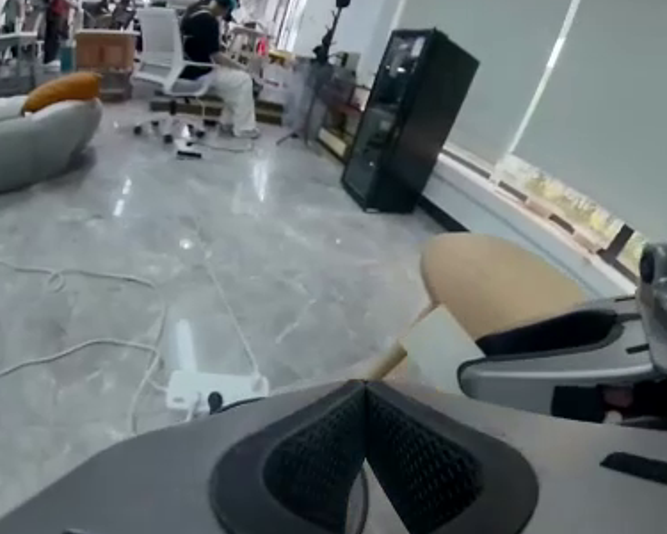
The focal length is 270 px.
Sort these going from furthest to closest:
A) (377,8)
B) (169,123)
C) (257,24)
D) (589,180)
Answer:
1. (257,24)
2. (377,8)
3. (169,123)
4. (589,180)

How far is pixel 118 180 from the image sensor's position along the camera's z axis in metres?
1.104

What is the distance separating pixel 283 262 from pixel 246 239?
18.9 centimetres

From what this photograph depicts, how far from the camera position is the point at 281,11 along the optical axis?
4857 millimetres

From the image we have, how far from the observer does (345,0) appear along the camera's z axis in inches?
59.43

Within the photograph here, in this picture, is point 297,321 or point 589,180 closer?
point 297,321

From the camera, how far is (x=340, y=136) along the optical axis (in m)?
2.432

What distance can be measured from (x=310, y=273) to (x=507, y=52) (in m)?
1.892

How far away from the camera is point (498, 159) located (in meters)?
1.478

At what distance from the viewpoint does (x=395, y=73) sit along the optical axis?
1203 mm

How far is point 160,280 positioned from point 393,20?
2.973 meters

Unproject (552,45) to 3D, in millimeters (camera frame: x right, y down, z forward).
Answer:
(1278, -1314, 987)

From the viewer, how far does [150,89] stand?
2364 mm

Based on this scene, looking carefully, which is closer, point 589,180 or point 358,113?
point 589,180

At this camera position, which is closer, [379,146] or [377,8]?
[379,146]

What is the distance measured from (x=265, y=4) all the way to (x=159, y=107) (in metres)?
5.451

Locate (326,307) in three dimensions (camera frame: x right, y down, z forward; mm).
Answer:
(-24, 131, 876)

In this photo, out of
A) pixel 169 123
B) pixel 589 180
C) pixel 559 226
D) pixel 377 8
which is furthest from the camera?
pixel 377 8

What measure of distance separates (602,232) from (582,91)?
0.797 m

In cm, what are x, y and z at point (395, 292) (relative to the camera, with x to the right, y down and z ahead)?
(24.2, 10.3, 103.2)

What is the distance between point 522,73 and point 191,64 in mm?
2122

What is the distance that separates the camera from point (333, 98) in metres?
2.375

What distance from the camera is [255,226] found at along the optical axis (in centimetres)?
112.2
